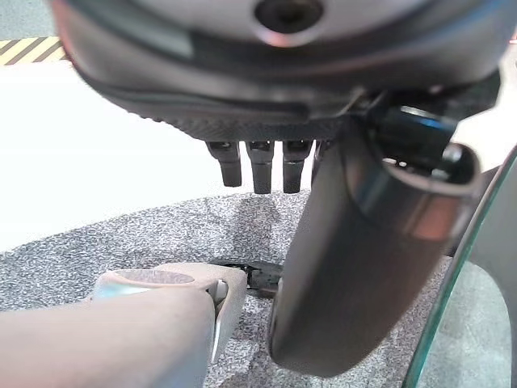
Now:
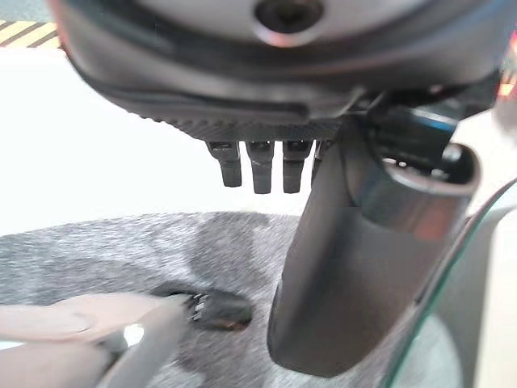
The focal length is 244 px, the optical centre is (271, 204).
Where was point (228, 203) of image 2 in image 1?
hidden
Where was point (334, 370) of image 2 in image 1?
on the gripper
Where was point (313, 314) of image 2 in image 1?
on the gripper
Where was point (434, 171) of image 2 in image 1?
on the gripper
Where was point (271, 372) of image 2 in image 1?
hidden
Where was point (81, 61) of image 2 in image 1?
on the gripper
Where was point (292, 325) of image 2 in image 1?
on the gripper
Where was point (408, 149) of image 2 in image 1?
on the gripper
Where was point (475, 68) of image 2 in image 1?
on the gripper
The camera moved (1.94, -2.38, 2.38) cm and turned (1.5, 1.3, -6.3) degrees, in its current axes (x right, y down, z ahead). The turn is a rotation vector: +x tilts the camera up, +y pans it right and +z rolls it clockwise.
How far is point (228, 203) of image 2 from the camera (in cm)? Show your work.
In image 1: hidden, so can't triangulate
Depth: about 50.1 cm
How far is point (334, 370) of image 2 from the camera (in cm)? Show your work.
In image 1: it moves with the camera, so can't triangulate
Depth: about 7.8 cm
